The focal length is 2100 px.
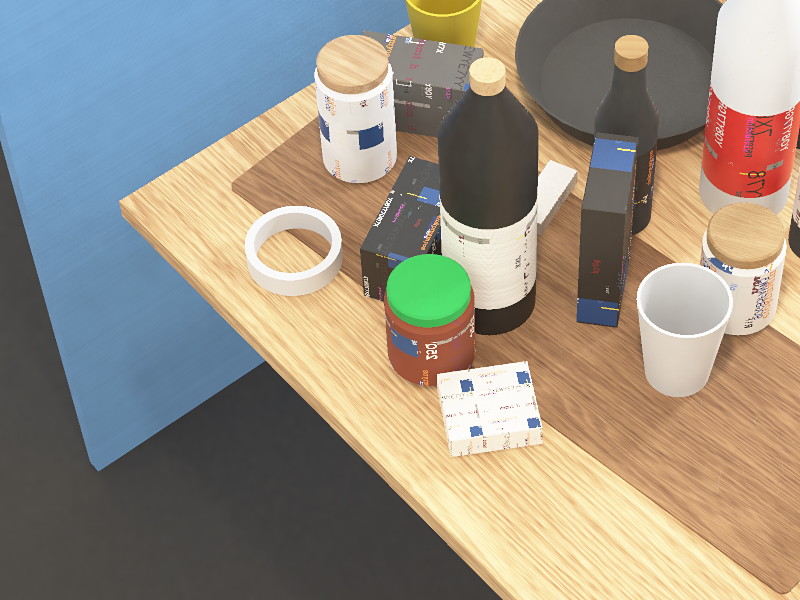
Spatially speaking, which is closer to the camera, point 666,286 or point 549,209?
point 666,286

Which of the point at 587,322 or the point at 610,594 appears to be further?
the point at 587,322

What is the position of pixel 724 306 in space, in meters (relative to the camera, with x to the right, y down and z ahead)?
(0.290, 0.006, 1.878)

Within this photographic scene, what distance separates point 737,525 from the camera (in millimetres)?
1841

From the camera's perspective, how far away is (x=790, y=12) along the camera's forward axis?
6.105 ft

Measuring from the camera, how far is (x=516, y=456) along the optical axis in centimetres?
189.9

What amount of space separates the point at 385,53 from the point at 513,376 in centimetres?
34.2

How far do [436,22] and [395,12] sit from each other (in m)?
0.489

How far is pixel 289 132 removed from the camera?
2156 mm

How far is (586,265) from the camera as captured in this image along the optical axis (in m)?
1.916

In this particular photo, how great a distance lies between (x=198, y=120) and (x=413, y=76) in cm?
46.3

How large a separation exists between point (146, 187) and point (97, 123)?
0.273m

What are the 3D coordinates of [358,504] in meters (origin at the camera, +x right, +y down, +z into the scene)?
(-0.054, 0.267, 2.745)

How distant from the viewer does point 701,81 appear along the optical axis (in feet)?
7.124

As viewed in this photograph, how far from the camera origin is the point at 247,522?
8.972 feet

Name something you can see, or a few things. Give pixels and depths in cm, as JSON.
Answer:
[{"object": "jar", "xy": [356, 108], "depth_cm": 201.2}, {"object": "box", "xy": [606, 229], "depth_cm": 187.1}]

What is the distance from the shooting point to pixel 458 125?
179.5cm

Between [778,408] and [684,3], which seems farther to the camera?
[684,3]
